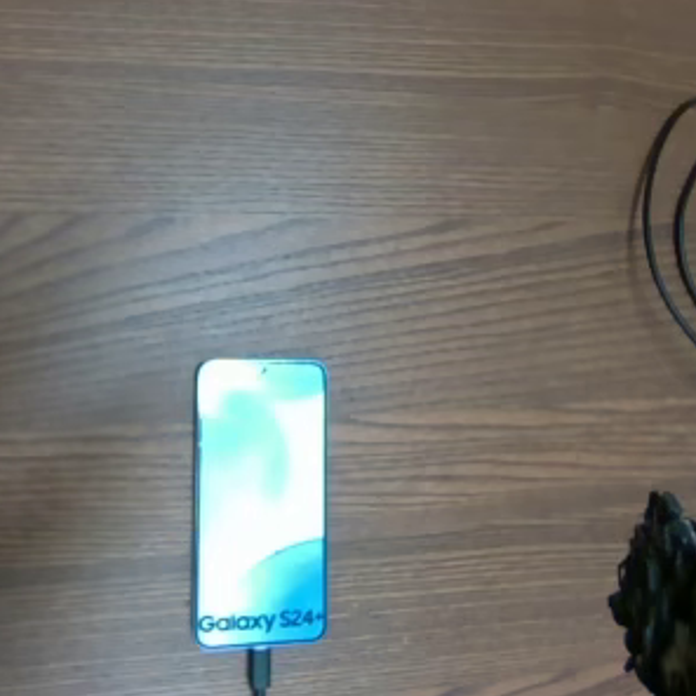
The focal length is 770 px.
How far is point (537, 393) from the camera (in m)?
0.488
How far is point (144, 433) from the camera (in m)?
0.429
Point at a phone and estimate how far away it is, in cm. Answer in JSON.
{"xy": [262, 396], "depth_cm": 43.9}
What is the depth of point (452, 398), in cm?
47.5
